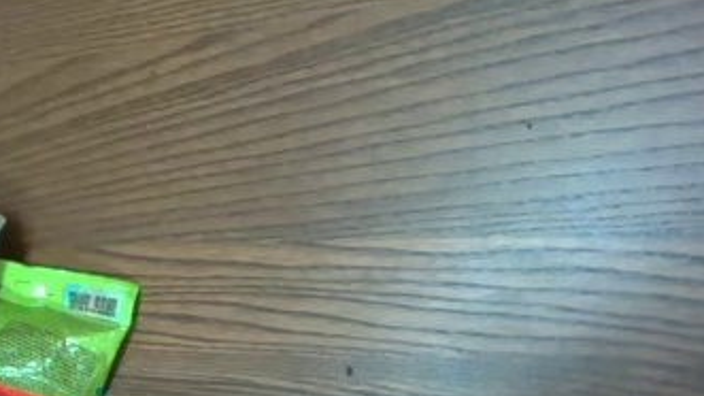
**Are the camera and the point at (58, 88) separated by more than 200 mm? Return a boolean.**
True

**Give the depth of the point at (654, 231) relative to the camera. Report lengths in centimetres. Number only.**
30.6

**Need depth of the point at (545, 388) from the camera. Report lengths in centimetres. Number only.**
31.1

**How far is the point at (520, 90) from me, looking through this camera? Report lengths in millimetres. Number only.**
330

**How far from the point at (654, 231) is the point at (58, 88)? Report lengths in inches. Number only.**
13.5

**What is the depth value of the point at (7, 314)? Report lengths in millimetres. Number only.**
382

